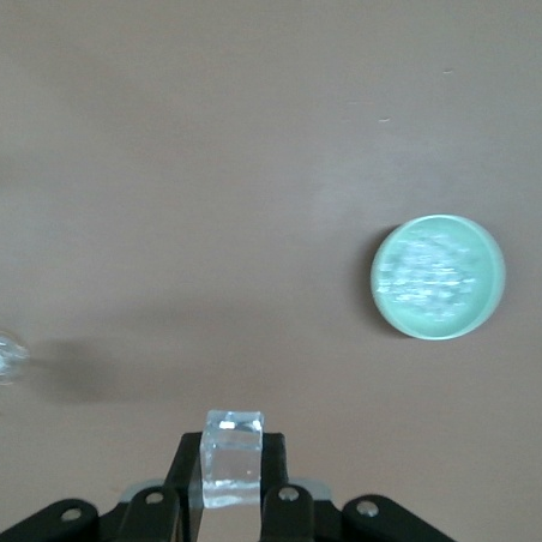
width (the ice cube at (233, 458)): 1.9 centimeters
the ice cube at (233, 458) major axis length: 2.9 centimeters
depth at the ice cube at (233, 458): 14.1 centimeters
